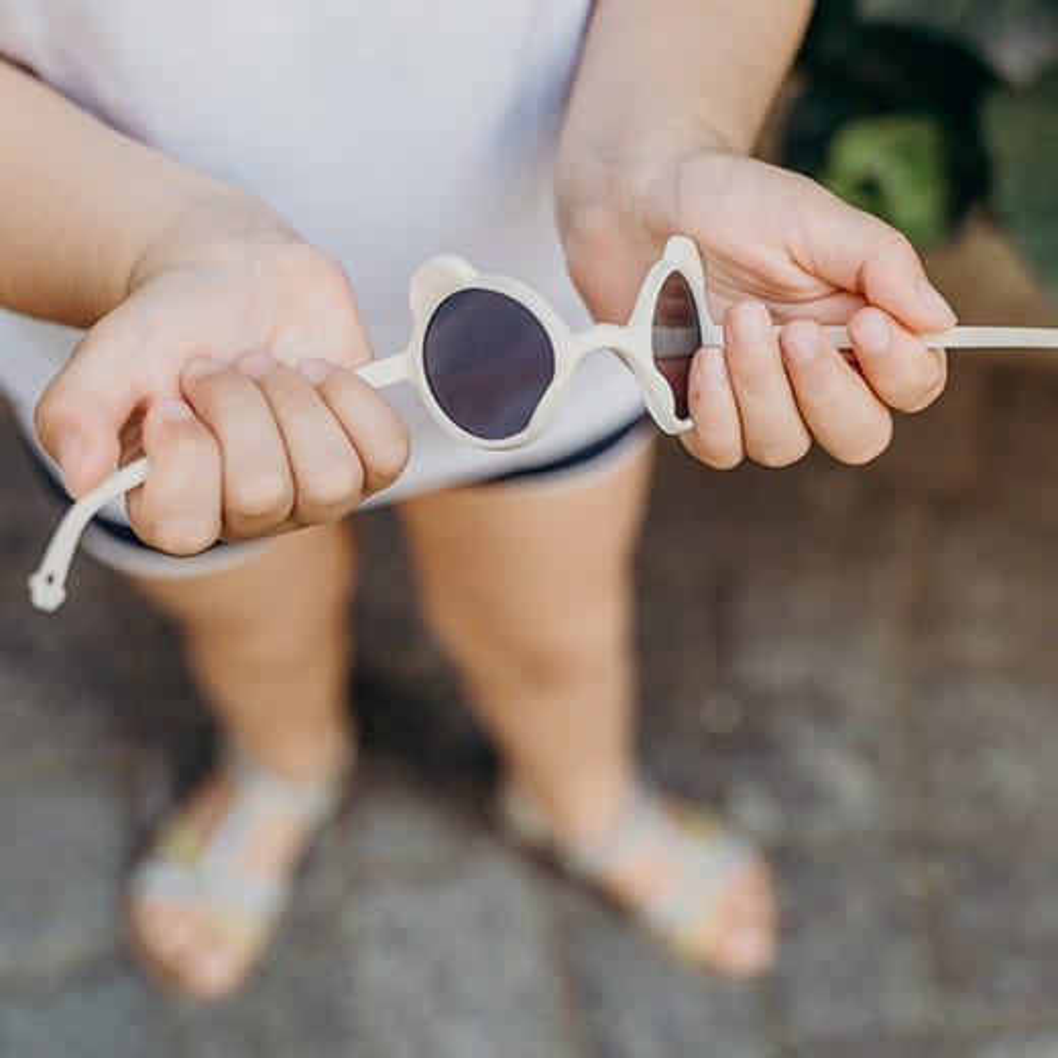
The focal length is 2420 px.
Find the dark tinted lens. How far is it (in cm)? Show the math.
Pixel: (487, 363)
Edges: (464, 291), (509, 436)
Size in the image = √((509 - 464)² + (436 - 291)²) = 152 px
Physical size ≈ 4.0 cm
Depth = focal length · physical size / size in the image = 2420 · 4.0 / 152 = 63.7 cm
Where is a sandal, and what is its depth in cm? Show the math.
Pixel: (674, 900)
Edges: (499, 790), (774, 930)
Size in the image = √((774 - 499)² + (930 - 790)²) = 309 px
Physical size ≈ 13.4 cm
Depth = focal length · physical size / size in the image = 2420 · 13.4 / 309 = 104.9 cm
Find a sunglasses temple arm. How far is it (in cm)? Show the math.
Pixel: (131, 479)
Edges: (29, 580), (403, 353)
Size in the image = √((403 - 29)² + (580 - 353)²) = 437 px
Physical size ≈ 10.9 cm
Depth = focal length · physical size / size in the image = 2420 · 10.9 / 437 = 60.4 cm
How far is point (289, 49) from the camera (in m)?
0.680
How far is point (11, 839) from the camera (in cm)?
106.6
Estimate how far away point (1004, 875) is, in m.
1.050
